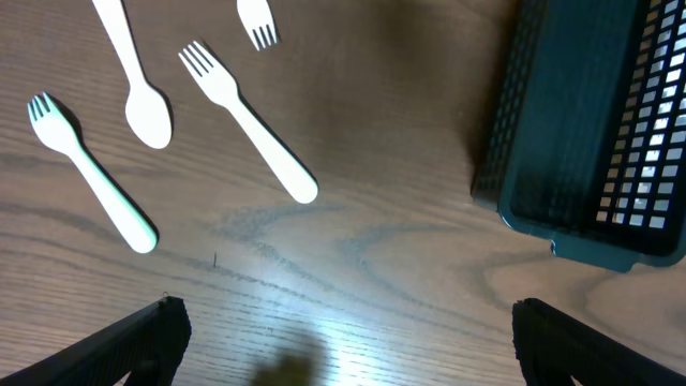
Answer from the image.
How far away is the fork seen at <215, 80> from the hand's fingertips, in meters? Something like 0.258 m.
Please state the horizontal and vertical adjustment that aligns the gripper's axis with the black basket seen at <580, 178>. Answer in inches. Go 8.1 in right and 1.9 in down.
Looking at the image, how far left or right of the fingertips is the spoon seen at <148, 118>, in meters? About 0.165 m left, I think.
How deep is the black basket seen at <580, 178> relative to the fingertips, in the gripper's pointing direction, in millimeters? Roughly 207 mm ahead of the tips.
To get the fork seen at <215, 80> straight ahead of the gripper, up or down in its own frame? Move the gripper up.
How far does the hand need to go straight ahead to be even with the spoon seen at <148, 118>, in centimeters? About 21.6 cm along the axis.
